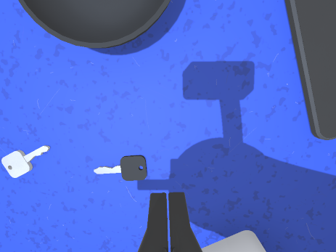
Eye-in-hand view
You're looking through the wrist camera. How would you move to aim straight at the phone?
Answer: Needs 4.5 in to the right and 3.2 in up to point at the phone.
How far is it, along the gripper's heading, from the fingertips to the phone?
Answer: About 2.1 in.
what's the side-to-side gap from the fingers to the key at pixel (128, 168)
Answer: Should be 1.3 in to the left.
